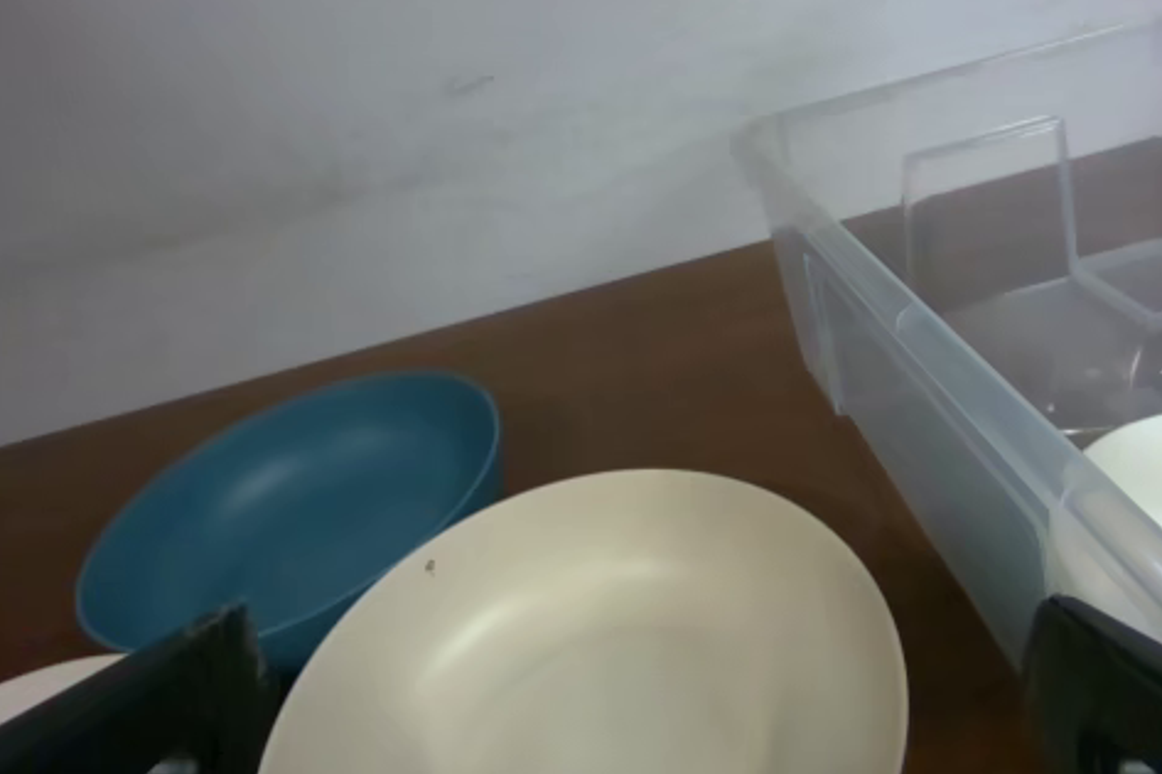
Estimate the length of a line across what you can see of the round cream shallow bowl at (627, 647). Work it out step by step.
True span ≈ 19.5 cm
Opposite edges: (327, 637), (895, 637)
Span in pixels = 895 - 327 = 568 px
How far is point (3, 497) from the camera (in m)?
0.549
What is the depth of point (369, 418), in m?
0.473
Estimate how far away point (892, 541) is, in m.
0.334
